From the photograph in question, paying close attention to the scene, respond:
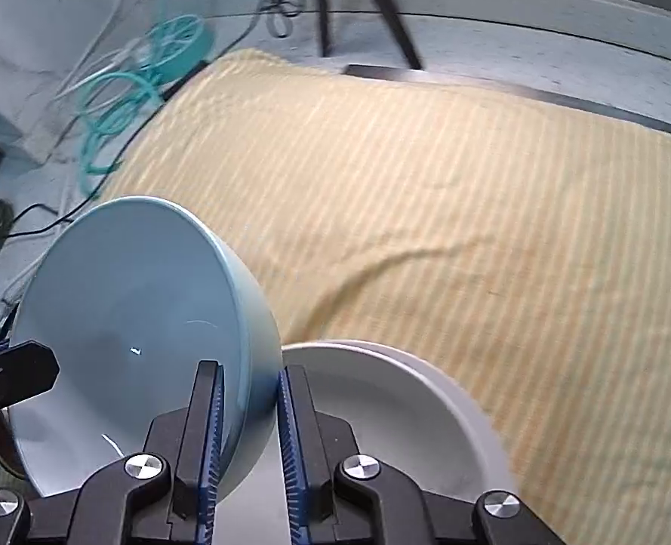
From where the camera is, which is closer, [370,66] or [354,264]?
[354,264]

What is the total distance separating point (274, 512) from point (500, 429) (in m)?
0.12

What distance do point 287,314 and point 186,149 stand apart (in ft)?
0.66

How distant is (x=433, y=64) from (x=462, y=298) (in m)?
0.25

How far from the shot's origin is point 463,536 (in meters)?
0.07

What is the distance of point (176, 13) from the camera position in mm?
572

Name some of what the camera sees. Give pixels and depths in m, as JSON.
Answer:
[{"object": "yellow striped cloth", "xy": [506, 235], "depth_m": 0.281}]

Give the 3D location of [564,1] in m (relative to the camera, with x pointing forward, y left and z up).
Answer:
(0.350, -0.232, 0.248)

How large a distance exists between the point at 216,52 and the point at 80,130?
21.7 cm

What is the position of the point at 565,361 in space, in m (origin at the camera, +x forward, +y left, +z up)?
(0.237, -0.131, -0.049)

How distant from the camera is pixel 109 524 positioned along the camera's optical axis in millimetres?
59

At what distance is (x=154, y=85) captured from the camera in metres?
0.51

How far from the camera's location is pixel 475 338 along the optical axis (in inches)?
10.21

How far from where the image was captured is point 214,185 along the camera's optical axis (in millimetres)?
368

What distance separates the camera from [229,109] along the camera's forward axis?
0.41 m

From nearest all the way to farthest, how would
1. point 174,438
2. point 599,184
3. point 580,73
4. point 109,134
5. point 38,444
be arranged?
1. point 174,438
2. point 38,444
3. point 599,184
4. point 580,73
5. point 109,134

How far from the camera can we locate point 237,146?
0.38 meters
